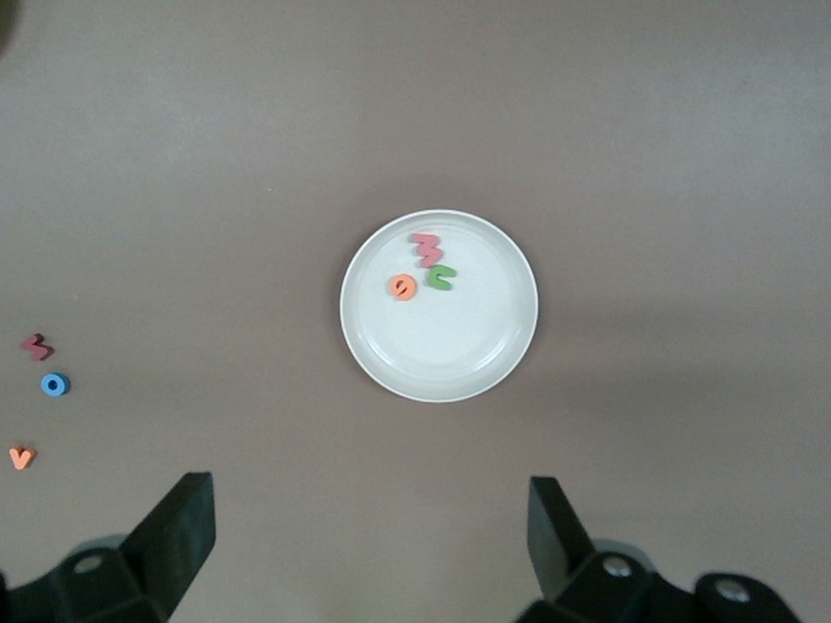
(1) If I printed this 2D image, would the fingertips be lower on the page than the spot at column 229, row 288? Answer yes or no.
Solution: Yes.
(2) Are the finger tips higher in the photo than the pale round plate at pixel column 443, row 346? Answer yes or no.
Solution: No.
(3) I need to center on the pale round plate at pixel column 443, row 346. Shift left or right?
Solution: Easy: right.
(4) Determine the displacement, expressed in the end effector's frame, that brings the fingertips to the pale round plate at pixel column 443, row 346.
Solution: The gripper should go 4.8 cm to the right, 4.2 cm down and 39.7 cm forward.
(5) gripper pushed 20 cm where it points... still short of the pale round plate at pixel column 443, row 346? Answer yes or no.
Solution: Yes
